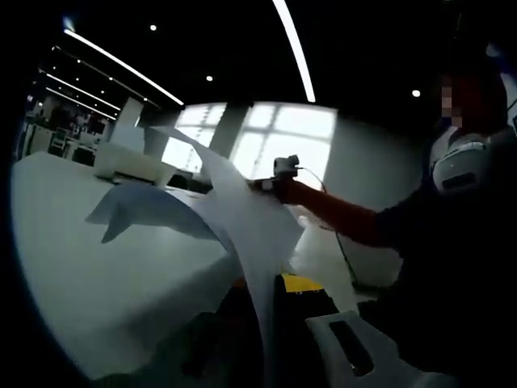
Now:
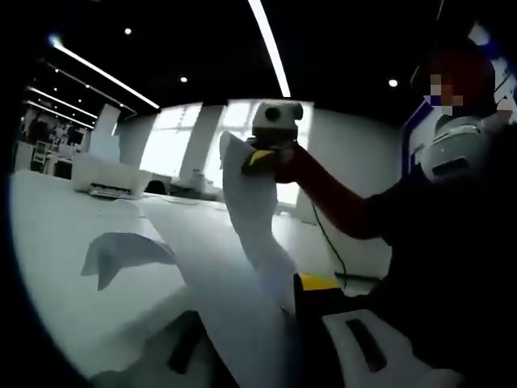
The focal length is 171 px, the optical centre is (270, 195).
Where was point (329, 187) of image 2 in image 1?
moved
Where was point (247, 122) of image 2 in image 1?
[272, 124]
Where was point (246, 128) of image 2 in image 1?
[271, 131]
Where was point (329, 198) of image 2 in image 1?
moved
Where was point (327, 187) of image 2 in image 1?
moved
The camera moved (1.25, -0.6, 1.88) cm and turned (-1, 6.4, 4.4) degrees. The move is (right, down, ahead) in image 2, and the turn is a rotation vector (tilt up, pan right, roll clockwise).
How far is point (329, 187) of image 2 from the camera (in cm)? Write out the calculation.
Match in image 1: it moved, so can't triangulate
Depth ~ 34.9 cm
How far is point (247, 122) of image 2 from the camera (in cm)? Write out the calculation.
Match in image 1: (272, 124)
Lens distortion: too large to triangulate
Depth ~ 289.4 cm
